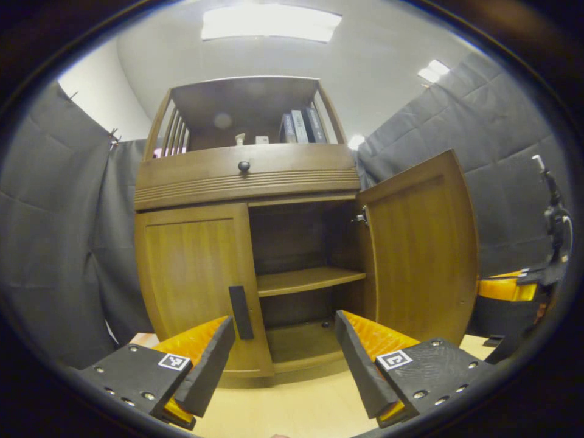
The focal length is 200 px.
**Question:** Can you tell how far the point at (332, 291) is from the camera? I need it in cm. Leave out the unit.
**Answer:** 76.6

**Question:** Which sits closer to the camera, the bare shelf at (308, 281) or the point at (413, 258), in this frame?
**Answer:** point at (413, 258)

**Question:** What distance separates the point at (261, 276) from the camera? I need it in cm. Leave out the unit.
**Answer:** 61.4

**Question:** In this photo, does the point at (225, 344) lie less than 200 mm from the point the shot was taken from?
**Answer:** Yes

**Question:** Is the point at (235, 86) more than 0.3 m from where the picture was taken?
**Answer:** Yes

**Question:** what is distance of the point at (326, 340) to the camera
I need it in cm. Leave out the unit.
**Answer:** 55.8

